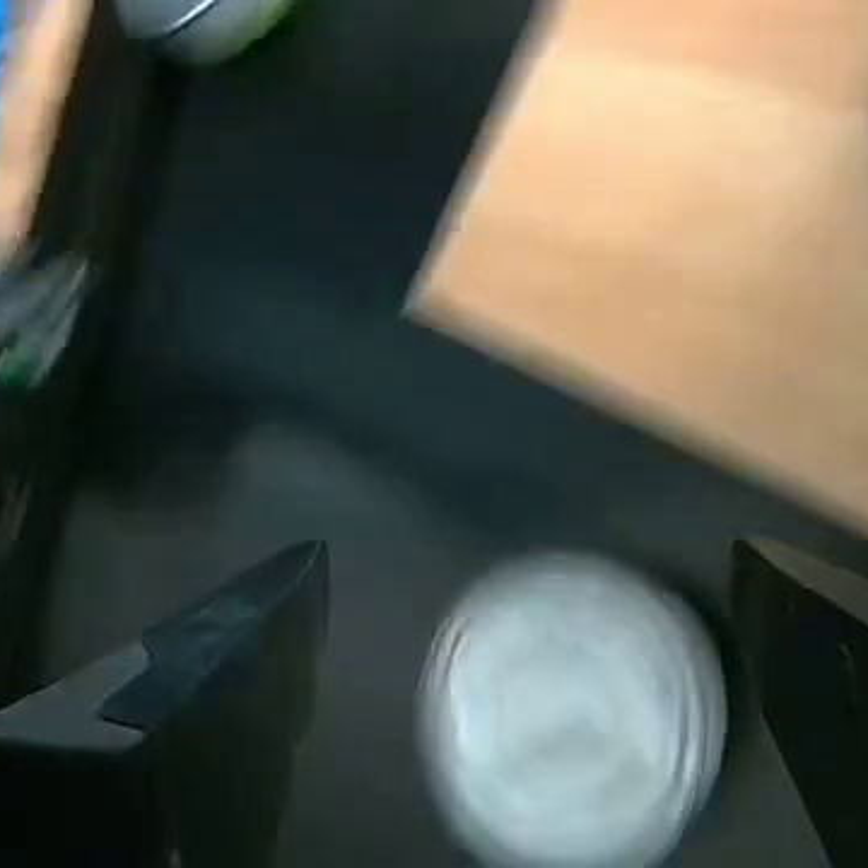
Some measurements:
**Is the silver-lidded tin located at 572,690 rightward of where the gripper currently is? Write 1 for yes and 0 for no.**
1

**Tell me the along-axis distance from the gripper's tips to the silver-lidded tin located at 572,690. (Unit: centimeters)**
8.4

